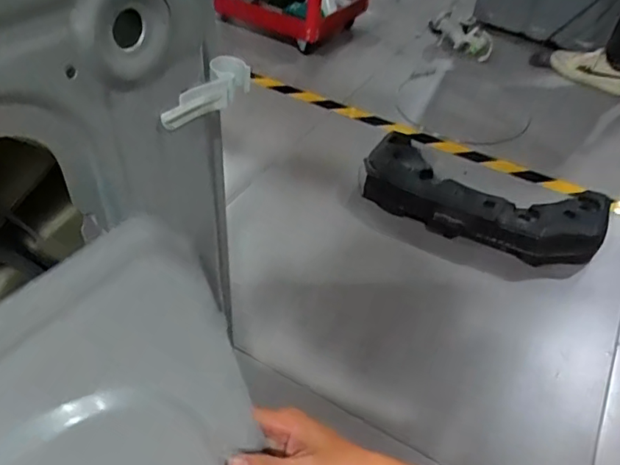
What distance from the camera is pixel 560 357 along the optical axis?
0.93 m

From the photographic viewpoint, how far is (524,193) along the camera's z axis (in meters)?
1.14

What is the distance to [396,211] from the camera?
44.49 inches

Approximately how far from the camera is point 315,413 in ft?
2.71

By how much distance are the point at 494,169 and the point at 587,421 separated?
655 mm

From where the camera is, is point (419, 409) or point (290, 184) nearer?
point (419, 409)

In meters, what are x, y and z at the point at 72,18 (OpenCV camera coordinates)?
(-0.109, -0.098, 0.242)

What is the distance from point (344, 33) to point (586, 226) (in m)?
1.00

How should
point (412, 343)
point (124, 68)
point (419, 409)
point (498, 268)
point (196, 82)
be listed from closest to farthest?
1. point (124, 68)
2. point (196, 82)
3. point (419, 409)
4. point (412, 343)
5. point (498, 268)

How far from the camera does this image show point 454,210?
3.524 ft

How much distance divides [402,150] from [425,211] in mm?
182

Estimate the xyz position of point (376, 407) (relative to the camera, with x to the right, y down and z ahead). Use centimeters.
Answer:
(10.5, 27.5, 83.0)

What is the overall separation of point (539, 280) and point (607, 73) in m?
0.86

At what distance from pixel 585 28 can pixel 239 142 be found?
3.416ft

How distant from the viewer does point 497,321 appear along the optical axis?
3.203ft

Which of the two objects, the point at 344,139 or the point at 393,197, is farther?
the point at 344,139

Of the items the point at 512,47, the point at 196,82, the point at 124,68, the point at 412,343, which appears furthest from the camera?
the point at 512,47

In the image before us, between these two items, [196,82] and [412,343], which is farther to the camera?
[412,343]

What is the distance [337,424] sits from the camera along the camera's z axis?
81.4cm

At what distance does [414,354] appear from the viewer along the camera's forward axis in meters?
0.92

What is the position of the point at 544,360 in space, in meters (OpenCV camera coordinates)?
(0.411, 0.224, 0.928)

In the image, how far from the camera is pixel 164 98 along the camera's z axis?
0.32 m

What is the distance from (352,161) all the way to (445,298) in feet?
1.68
